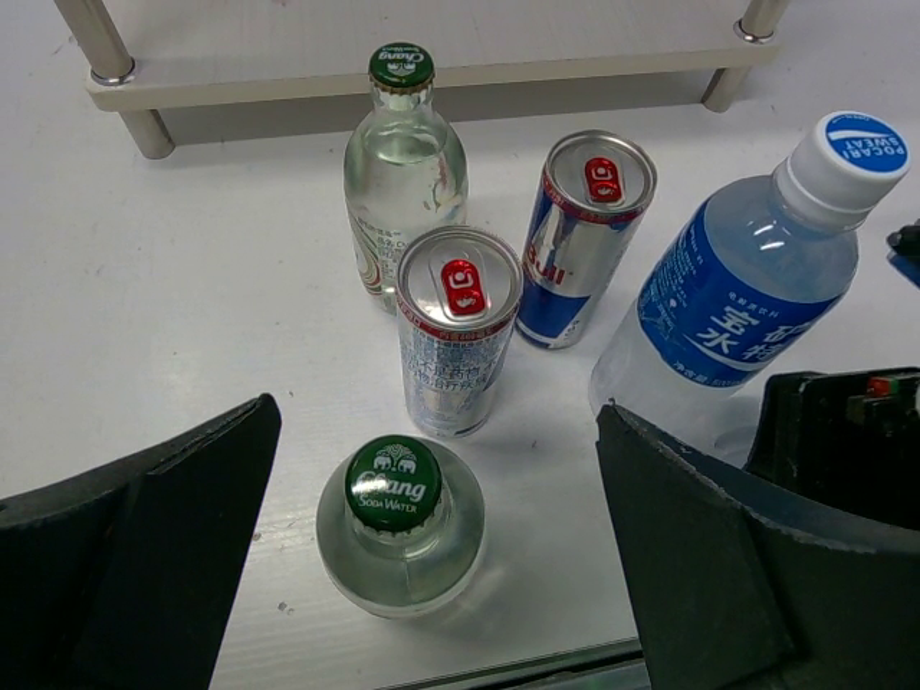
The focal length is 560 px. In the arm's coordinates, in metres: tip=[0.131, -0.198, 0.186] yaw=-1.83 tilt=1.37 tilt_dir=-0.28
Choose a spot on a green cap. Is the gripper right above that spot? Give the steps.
Green cap: at (394, 473)
Where the gripper would land: (433, 433)
Gap right in the picture: about -0.010 m
Gap up in the picture: about -0.013 m
Picture right, in the arm's axes = (cos(yaw), sin(yaw)) = (cos(-1.83), sin(-1.83)) = (-0.256, -0.967)
Picture up, in the arm's axes = (-sin(yaw), cos(yaw)) = (0.967, -0.256)
Move = gap right * picture right + gap up * picture up = -0.010 * (-0.256, -0.967) + (-0.013) * (0.967, -0.256) = (-0.010, 0.013) m
Target = tip + move = (0.131, -0.198) + (-0.010, 0.013) = (0.121, -0.185) m
Length of the move = sqrt((-0.010)^2 + 0.013^2) = 0.016 m
Lined up (within 0.02 m)? 0.016 < 0.02, so yes
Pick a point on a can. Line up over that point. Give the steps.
Can: at (595, 193)
Where the gripper would land: (433, 433)
Gap right in the picture: about 0.072 m
Gap up in the picture: about 0.128 m
Picture right, in the arm's axes = (cos(yaw), sin(yaw)) = (cos(-1.83), sin(-1.83)) = (-0.256, -0.967)
Picture up, in the arm's axes = (-sin(yaw), cos(yaw)) = (0.967, -0.256)
Move = gap right * picture right + gap up * picture up = 0.072 * (-0.256, -0.967) + 0.128 * (0.967, -0.256) = (0.105, -0.102) m
Target = tip + move = (0.131, -0.198) + (0.105, -0.102) = (0.236, -0.300) m
Length of the move = sqrt(0.105^2 + (-0.102)^2) = 0.146 m
Lined up before moving (within 0.02 m)? 0.146 >= 0.02, so no
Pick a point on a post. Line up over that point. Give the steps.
Post: at (755, 28)
Where the gripper would land: (433, 433)
Gap right in the picture: about 0.231 m
Gap up in the picture: about 0.350 m
Picture right, in the arm's axes = (cos(yaw), sin(yaw)) = (cos(-1.83), sin(-1.83)) = (-0.256, -0.967)
Picture up, in the arm's axes = (-sin(yaw), cos(yaw)) = (0.967, -0.256)
Move = gap right * picture right + gap up * picture up = 0.231 * (-0.256, -0.967) + 0.350 * (0.967, -0.256) = (0.279, -0.313) m
Target = tip + move = (0.131, -0.198) + (0.279, -0.313) = (0.410, -0.511) m
Length of the move = sqrt(0.279^2 + (-0.313)^2) = 0.419 m
Lined up before moving (within 0.02 m)? 0.419 >= 0.02, so no
